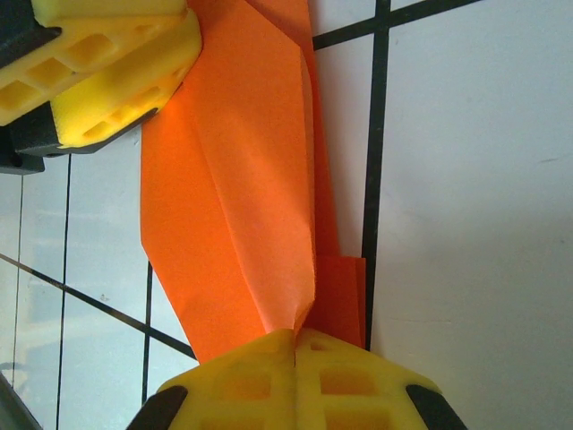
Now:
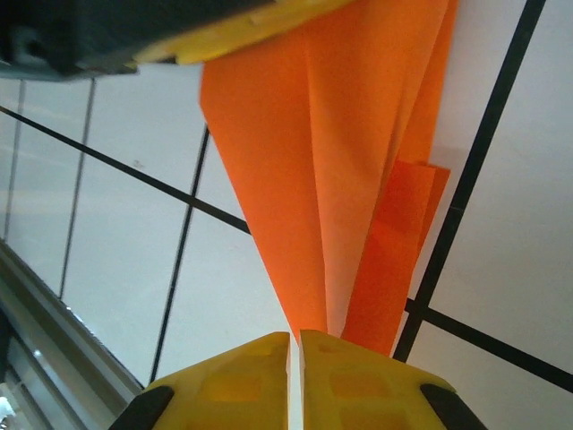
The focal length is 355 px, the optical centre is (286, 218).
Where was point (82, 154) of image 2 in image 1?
[64, 293]
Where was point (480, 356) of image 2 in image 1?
out of view
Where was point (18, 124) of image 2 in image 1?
[18, 270]
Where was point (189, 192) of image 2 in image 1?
[145, 321]
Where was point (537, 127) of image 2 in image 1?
[412, 218]
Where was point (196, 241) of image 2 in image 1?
[156, 371]
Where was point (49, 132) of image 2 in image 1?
[39, 274]
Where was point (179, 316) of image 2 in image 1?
out of view
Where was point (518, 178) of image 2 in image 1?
[410, 274]
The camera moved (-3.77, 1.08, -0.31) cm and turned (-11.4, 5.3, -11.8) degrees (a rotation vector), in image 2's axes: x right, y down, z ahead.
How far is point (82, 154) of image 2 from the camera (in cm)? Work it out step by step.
In image 1: (64, 293)
Lens distortion: small
Without the rotation = (64, 293) rotated by (11.4, -5.3, 11.8) degrees = (14, 171)
Parallax in x = 14 - 82 = -68 px
Pixels from centre = 14 - 286 = -272 px
Depth = (focal length · move right - pixels from centre · move ahead) / parallax = (355 · (-3.77) - (-272) · (-0.31)) / (-68) = (-1338.35 - 84.32) / (-68) = -1422.67 / (-68) = 20.9 cm
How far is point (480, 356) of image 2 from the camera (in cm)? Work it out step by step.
In image 1: out of view, so can't triangulate
Estimated depth ≈ 9.1 cm
